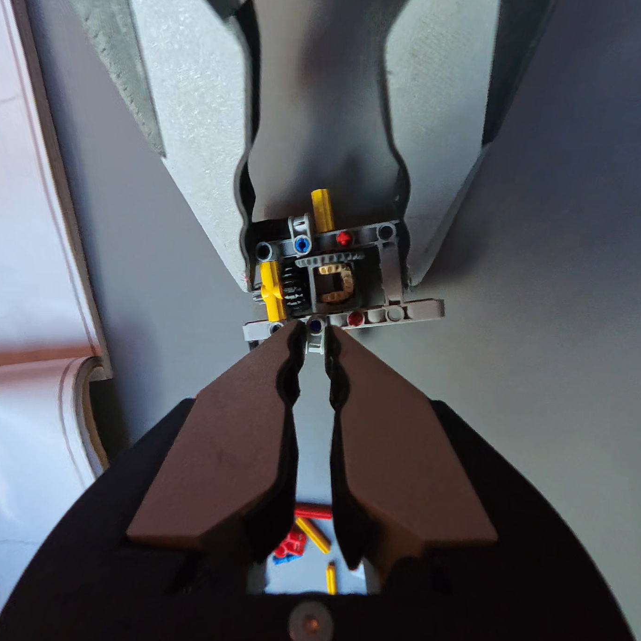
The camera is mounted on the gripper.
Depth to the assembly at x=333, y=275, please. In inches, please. 6.4 inches or so.
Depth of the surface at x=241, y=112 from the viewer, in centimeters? That's 10.7 centimeters.
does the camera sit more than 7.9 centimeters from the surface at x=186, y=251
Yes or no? yes
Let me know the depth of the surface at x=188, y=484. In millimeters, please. Maybe 70 millimeters.
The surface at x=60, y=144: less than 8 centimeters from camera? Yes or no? no
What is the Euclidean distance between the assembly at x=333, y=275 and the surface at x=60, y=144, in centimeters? Approximately 15.4 centimeters.
